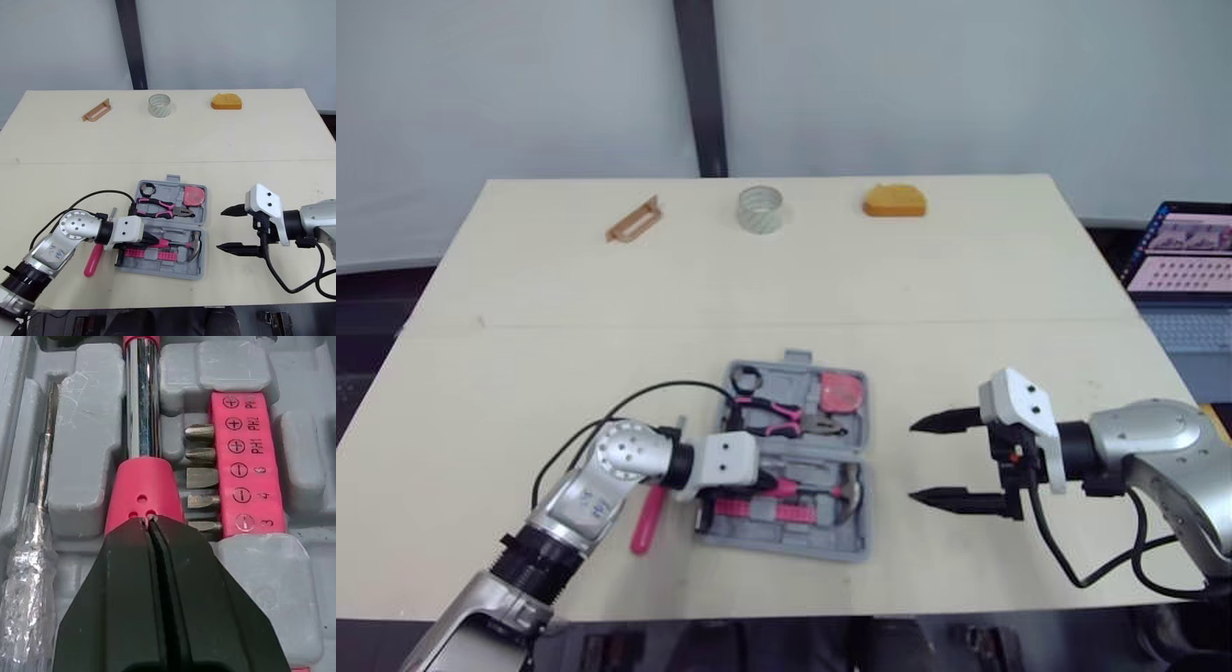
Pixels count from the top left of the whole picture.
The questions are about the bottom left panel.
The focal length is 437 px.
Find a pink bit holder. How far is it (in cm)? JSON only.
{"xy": [248, 467], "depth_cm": 11.7}
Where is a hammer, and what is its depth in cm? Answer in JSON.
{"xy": [138, 372], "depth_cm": 13.2}
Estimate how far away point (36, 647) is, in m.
0.101
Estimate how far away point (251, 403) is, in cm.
12.7
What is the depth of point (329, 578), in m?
0.111
